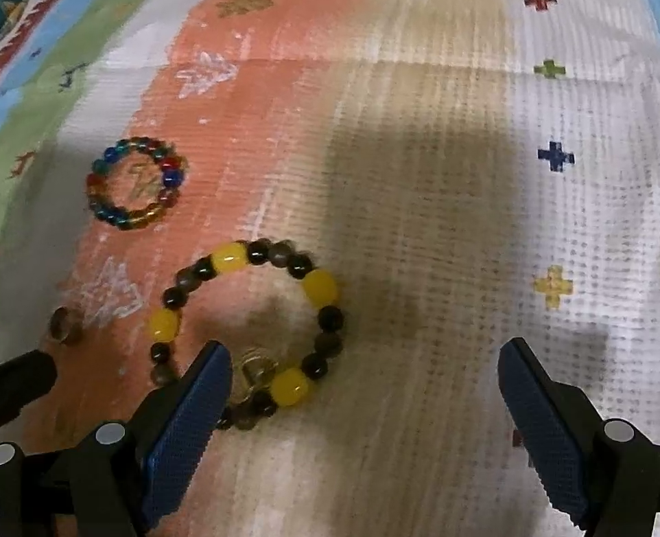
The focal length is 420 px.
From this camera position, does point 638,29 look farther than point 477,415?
Yes

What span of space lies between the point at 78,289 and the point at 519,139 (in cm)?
22.3

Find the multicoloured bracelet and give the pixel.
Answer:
[137,193]

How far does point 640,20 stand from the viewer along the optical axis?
0.170m

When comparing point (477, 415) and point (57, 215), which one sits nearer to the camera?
point (477, 415)

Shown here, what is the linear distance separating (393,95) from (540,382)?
0.149 m

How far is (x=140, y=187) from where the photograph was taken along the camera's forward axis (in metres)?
0.201

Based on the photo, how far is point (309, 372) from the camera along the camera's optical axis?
14.9 centimetres

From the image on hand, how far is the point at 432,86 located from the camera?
184 millimetres

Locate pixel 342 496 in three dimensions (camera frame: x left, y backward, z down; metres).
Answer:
(-0.003, -0.132, 0.079)

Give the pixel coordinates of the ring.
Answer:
(66, 325)

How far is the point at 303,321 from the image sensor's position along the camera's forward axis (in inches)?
6.23

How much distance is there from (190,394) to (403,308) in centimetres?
8.5

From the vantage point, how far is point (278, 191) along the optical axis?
181mm

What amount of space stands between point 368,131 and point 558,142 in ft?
0.281

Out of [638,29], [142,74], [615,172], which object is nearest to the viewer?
[615,172]

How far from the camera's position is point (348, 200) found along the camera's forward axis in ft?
0.564

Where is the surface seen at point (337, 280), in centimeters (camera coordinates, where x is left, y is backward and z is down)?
(-0.3, -16.1, 0.5)

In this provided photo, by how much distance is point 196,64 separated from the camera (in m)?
0.230
